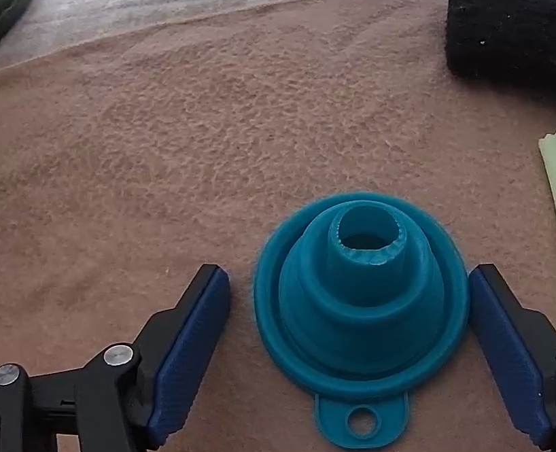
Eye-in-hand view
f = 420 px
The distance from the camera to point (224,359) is 118 millimeters.
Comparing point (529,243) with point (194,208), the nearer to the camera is point (529,243).
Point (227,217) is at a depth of 141 millimeters.
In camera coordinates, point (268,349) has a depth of 113 millimeters.
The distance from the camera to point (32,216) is 152 millimeters.
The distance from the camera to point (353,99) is 159 millimeters.
